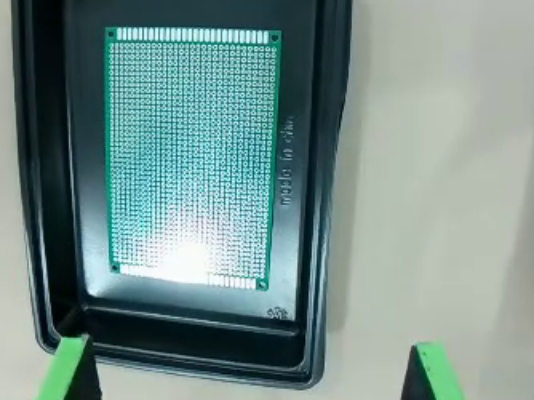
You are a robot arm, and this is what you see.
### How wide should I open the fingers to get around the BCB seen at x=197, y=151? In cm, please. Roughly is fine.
8

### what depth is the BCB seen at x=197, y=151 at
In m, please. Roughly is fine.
0.26

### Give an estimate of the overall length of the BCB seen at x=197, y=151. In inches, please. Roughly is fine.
5

